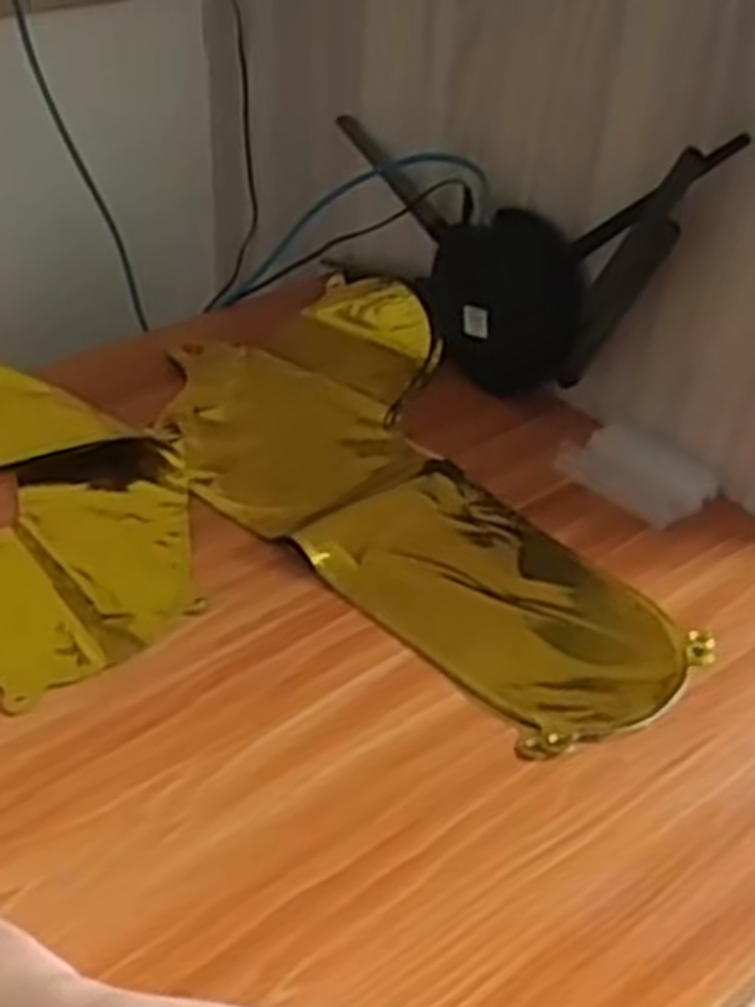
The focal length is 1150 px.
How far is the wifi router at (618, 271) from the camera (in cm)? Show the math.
Endpoints: (336, 123), (752, 141)
True size ~ 26.4 cm
Size in the image = sqrt((752 - 336)**2 + (141 - 123)**2) = 416 px
Distance = focal length * true size / size in the image = 1150 * 26.4 / 416 = 73.0 cm
